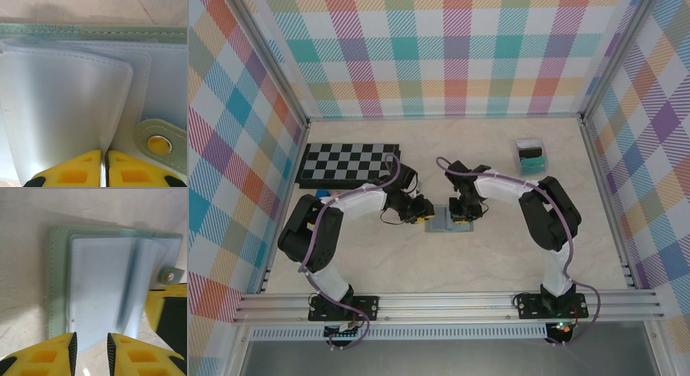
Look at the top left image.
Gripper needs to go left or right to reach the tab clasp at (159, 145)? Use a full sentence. In the photo, the tab clasp at (159, 145) is found to the right of the gripper.
